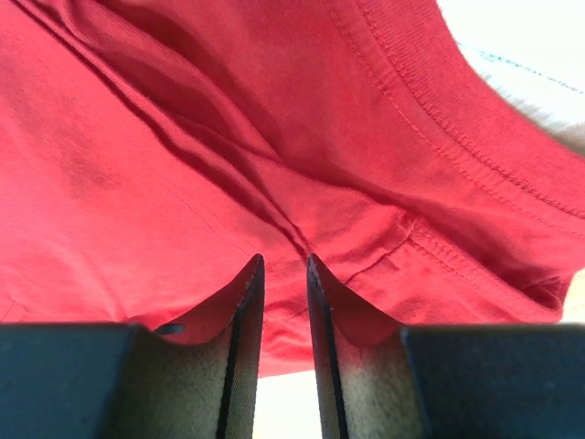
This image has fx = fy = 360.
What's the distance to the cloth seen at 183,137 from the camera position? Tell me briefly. About 11.9 centimetres from the camera.
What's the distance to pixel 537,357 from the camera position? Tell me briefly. About 3.2 centimetres from the camera.
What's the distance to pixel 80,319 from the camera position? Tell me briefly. About 21.8 centimetres from the camera.
